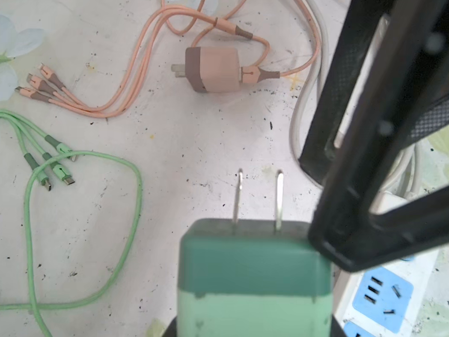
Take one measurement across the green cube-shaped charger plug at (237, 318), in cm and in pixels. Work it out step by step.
Real size ≈ 3.8 cm
Edges: (177, 317), (330, 321)
Size in the image = √((330 − 177)² + (321 − 317)²) = 153 px
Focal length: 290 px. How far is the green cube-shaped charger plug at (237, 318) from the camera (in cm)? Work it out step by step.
Distance from the camera = focal length × real size / size in the image = 290 × 3.8 / 153 = 7.2 cm
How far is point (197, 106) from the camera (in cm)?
28.5
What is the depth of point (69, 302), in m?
0.234
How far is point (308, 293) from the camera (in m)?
0.071
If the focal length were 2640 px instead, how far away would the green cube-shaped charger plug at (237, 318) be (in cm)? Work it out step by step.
Distance from the camera = focal length × real size / size in the image = 2640 × 3.8 / 153 = 65.6 cm
